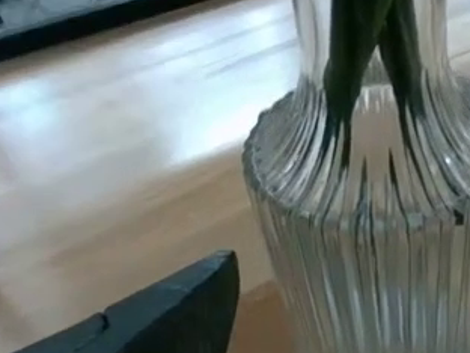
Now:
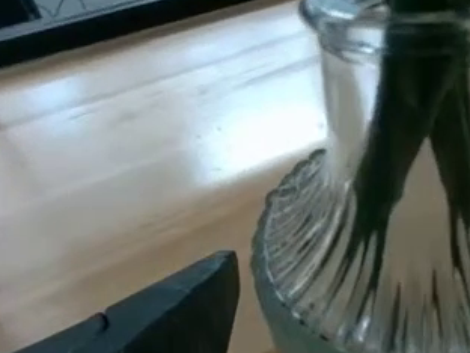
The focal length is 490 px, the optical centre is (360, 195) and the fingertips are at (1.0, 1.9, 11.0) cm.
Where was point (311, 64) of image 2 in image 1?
[278, 49]
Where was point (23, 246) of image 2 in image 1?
[16, 221]
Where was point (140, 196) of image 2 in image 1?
[124, 172]
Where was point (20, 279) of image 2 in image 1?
[16, 249]
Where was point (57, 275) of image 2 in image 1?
[51, 243]
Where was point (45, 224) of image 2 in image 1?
[36, 201]
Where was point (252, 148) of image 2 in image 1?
[225, 126]
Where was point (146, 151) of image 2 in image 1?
[127, 134]
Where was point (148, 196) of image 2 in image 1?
[131, 172]
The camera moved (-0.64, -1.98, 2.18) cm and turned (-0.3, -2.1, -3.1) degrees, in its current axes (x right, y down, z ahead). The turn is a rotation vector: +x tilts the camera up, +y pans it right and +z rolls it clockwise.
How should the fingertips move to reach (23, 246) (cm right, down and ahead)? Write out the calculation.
In image 1: (16, 221)
Lens distortion: small
Corrected for the turn = (16, 221) rotated by (0.3, 2.1, 3.1) degrees = (41, 200)
Shift in y = 200 - 246 = -46 px
Pixels from centre = 200 - 195 = 5 px
Depth = (focal length * move down - pixels from centre * move ahead) / shift = (490 * (-1.98) - 5 * 2.18) / (-46) = (-970.2 - 10.9) / (-46) = -981.1 / (-46) = 21.3 cm
Right of the camera ~ -14.8 cm
Down from the camera ~ 2.2 cm
Offset = (right, down, depth) - fingertips = (-14.8, 2.2, 21.3) - (1.0, 1.9, 11.0) = (-15.8, 0.3, 10.3) cm
Between the fingers? no
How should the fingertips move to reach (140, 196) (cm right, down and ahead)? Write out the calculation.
In image 1: (124, 172)
Lens distortion: small
Corrected for the turn = (124, 172) rotated by (0.3, 2.1, 3.1) degrees = (147, 158)
Shift in y = 158 - 196 = -38 px
Pixels from centre = 158 - 195 = -37 px
Depth = (focal length * move down - pixels from centre * move ahead) / shift = (490 * (-1.98) - (-37) * 2.18) / (-38) = (-970.2 - (-80.66)) / (-38) = -889.54 / (-38) = 23.4 cm
Right of the camera = (x - centre x) * depth / focal length = (140 - 360) * 23.4 / 490 = -10.5 cm
Down from the camera = (y - centre y) * depth / focal length = (196 - 195) * 23.4 / 490 = 0.0 cm
Offset = (right, down, depth) - fingertips = (-10.5, 0.0, 23.4) - (1.0, 1.9, 11.0) = (-11.5, -1.9, 12.4) cm
Between the fingers? no
